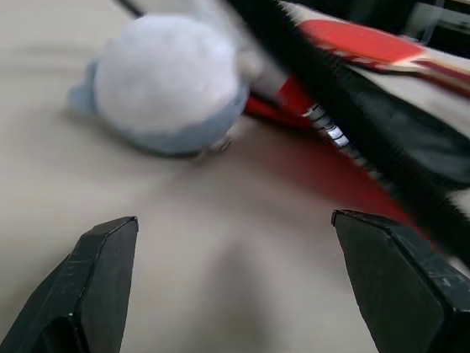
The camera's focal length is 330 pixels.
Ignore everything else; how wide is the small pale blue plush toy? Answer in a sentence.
The small pale blue plush toy measures 6.8 centimeters across.

